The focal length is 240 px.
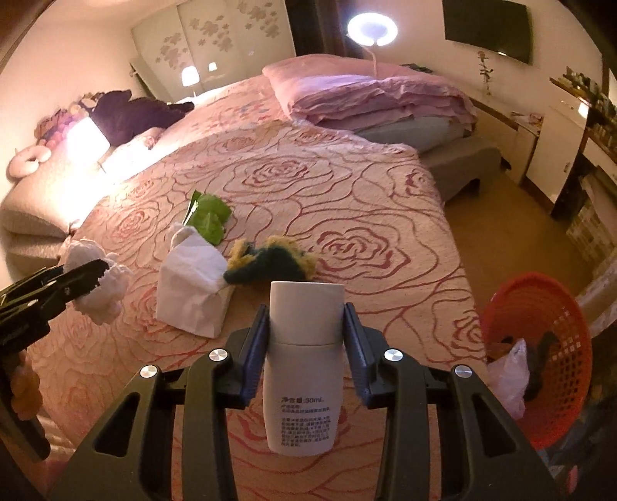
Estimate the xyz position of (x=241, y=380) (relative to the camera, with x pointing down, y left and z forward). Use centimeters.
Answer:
(4.1, 2.1, 6.7)

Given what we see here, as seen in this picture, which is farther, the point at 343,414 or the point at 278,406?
the point at 343,414

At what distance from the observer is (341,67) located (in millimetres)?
903

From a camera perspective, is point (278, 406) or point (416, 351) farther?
point (416, 351)

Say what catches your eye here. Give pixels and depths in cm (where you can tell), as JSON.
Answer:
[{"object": "yellow-green scrubber", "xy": [270, 258], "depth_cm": 15.9}, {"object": "white paper bag", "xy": [191, 293], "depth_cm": 16.3}, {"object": "green wrapper", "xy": [208, 218], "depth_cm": 22.1}, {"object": "white tube bottle", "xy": [303, 366], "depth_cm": 9.7}, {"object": "red plastic basket", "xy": [540, 347]}]

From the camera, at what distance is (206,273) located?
16.4 cm

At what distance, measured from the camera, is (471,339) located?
0.433ft

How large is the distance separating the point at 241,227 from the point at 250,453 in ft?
0.656

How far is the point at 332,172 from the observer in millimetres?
270

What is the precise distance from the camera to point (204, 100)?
154.8 cm

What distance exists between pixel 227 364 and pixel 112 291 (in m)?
0.106

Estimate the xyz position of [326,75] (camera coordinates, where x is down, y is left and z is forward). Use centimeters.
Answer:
(-73.8, -8.3, 77.8)

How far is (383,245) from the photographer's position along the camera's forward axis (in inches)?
7.71

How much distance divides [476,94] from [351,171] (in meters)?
1.901

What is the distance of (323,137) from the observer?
0.368 meters

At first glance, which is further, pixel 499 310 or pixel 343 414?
pixel 499 310

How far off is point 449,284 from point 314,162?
0.710ft

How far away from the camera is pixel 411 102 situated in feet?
2.346
